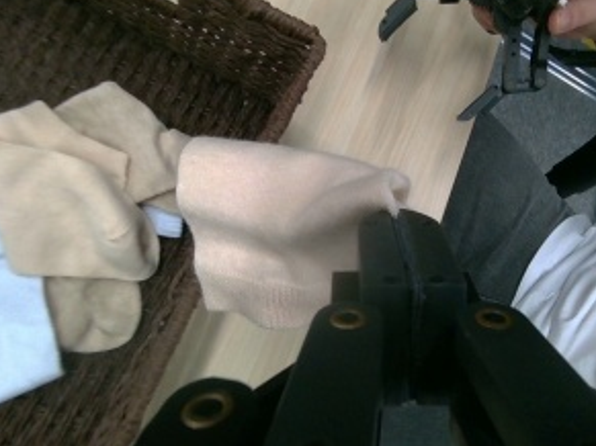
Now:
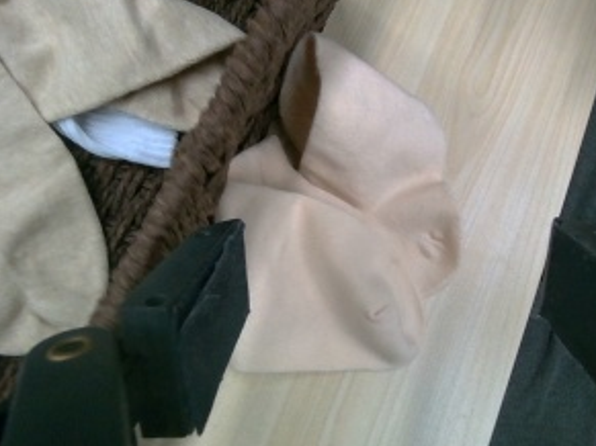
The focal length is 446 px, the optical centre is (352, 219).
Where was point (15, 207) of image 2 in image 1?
[86, 264]
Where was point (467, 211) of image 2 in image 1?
hidden
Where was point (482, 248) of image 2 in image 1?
hidden
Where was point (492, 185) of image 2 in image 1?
hidden
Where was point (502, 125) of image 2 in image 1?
hidden
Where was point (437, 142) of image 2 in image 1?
hidden
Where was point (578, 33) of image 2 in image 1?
[445, 134]
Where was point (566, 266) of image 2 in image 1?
on the gripper
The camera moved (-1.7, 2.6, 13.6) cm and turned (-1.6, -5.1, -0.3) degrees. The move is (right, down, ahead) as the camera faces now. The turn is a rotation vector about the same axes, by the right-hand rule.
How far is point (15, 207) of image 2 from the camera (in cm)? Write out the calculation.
Same point in image 1: (86, 264)
Lens distortion: small
Corrected for the turn = (86, 264) rotated by (1.6, 5.1, 0.3) degrees = (138, 248)
Parallax in x = 138 − 15 = 123 px
Pixels from centre = 138 − 352 = -214 px
Depth = (focal length × move right − pixels from centre × move ahead) / parallax = (446 × (-1.7) − (-214) × 13.6) / 123 = (-758.2 − (-2910.4)) / 123 = 2152.2 / 123 = 17.5 cm
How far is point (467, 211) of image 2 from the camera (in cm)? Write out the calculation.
Same point in image 1: hidden, so can't triangulate
Depth by eye ≈ 24.4 cm
